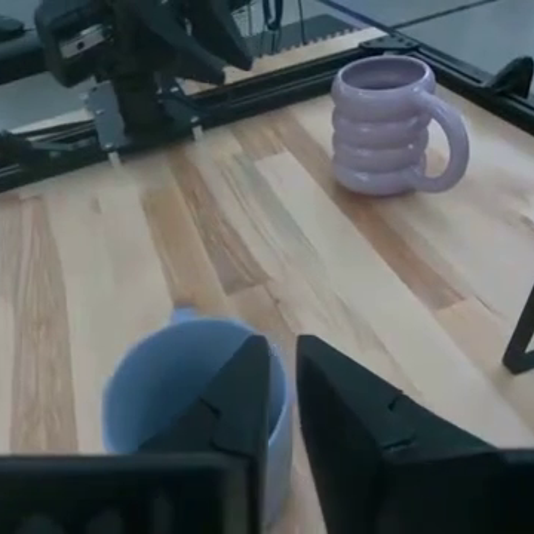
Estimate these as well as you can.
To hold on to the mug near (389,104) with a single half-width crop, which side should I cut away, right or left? Left
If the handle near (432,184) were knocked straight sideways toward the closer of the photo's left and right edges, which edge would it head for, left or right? Right
